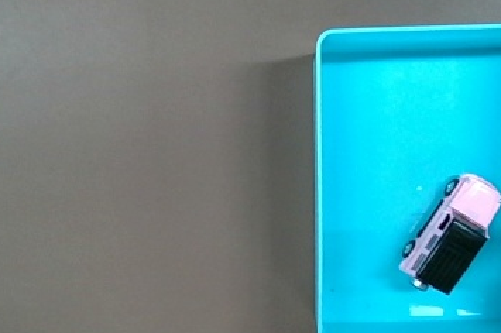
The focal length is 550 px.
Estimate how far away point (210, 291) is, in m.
0.586
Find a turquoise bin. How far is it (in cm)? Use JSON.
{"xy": [421, 106], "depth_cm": 55.0}
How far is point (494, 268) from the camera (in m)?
0.574
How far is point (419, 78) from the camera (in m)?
0.546
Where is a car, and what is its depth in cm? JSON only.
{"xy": [452, 236], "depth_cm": 50.8}
